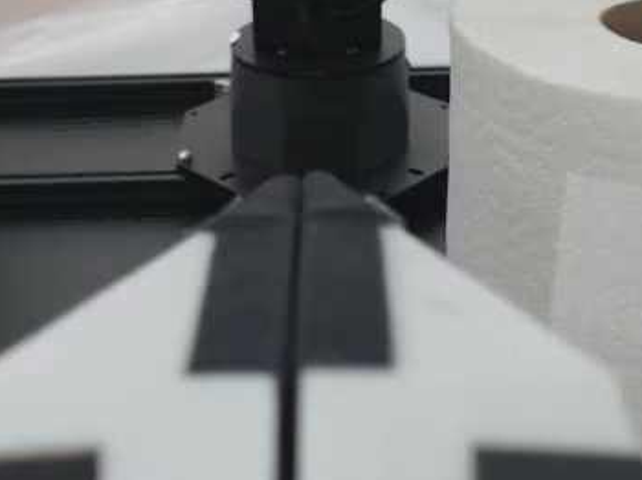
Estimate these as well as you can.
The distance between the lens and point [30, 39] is 40.2 in.
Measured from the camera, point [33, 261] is 29.7 in away.
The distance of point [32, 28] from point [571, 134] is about 31.6 in.
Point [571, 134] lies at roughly 11.7 in from the camera.
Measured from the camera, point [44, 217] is 31.7 in away.
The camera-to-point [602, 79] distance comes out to 11.6 in.
